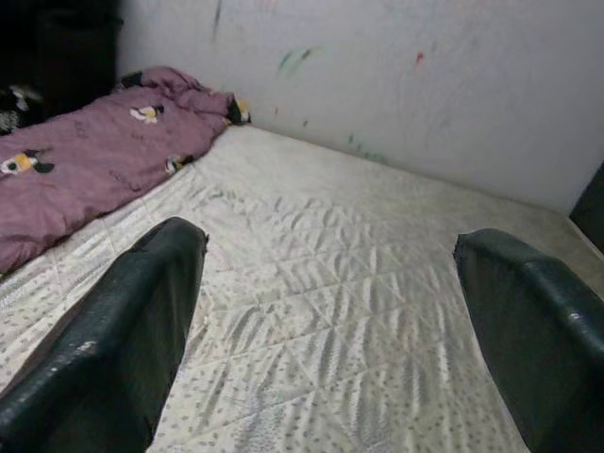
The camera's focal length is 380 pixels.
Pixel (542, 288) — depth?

Approximately 70 mm.

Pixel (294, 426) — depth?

Approximately 491 mm.

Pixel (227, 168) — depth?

Approximately 1103 mm.

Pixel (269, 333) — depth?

Approximately 614 mm.

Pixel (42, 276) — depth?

Approximately 616 mm.

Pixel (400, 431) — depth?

Approximately 518 mm.

